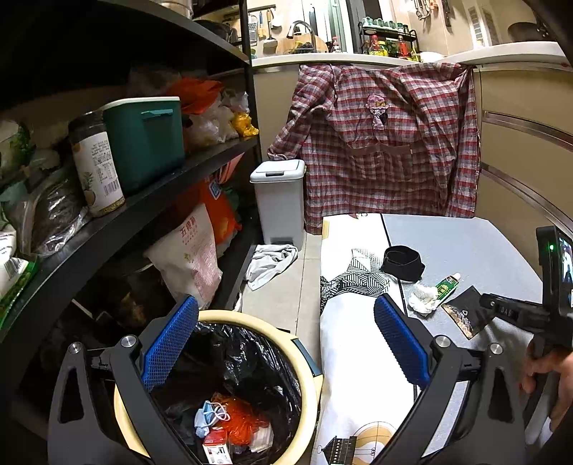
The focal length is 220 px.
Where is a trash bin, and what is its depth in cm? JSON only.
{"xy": [277, 181], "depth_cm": 74.8}
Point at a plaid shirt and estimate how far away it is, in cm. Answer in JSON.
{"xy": [416, 164], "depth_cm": 72.4}
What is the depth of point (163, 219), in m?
0.448
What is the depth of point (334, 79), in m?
0.749
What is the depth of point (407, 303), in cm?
26.8
